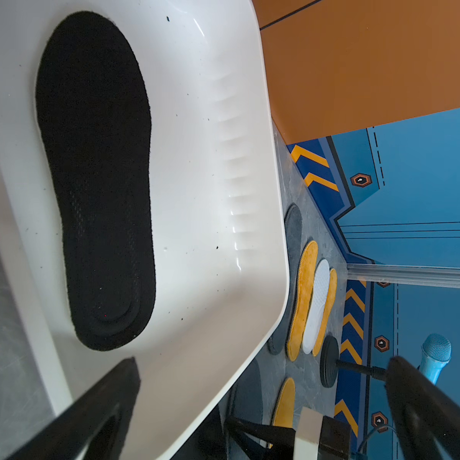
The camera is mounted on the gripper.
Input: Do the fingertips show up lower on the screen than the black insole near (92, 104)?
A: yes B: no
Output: A
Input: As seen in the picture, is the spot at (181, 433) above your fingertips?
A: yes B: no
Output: B
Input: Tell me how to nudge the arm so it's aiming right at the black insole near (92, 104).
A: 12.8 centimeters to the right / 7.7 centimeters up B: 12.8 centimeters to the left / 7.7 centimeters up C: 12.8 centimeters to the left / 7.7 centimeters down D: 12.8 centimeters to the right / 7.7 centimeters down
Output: B
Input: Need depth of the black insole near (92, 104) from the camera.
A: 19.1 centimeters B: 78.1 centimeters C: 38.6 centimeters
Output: A
